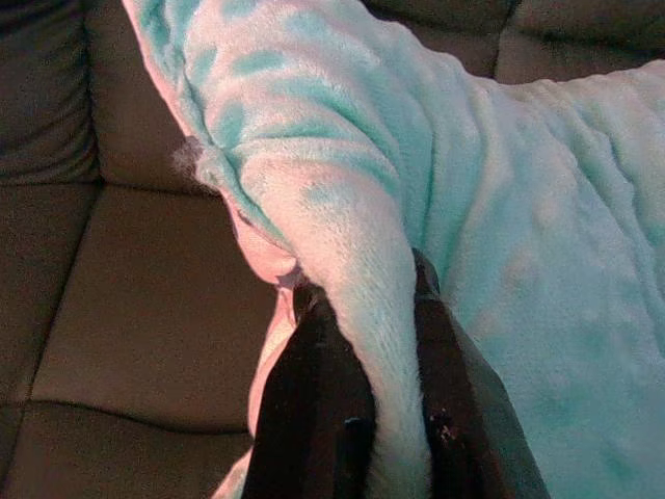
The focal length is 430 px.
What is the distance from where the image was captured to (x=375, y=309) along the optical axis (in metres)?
0.063

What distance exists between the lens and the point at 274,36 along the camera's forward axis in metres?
0.109

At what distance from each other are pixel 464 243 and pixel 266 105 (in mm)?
62

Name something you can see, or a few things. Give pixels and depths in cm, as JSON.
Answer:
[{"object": "fabric", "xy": [363, 313], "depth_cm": 6.3}]

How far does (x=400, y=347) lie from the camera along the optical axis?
62 mm

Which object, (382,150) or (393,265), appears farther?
(382,150)

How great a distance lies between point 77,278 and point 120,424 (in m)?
0.180

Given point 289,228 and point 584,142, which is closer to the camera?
point 289,228

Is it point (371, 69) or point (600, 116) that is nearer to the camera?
point (371, 69)

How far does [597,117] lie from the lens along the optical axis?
0.168m

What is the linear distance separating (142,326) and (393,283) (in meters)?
0.435

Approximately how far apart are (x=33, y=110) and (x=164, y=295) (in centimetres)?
26.3

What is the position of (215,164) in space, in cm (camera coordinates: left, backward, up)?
(2.6, -9.2, 1.9)

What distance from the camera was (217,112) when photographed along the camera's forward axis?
0.101 m

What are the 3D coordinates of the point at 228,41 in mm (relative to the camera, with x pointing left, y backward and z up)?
(29, -111, 56)

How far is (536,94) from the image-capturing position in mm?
170

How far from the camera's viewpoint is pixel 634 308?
120 millimetres

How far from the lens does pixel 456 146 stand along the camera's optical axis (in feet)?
0.404
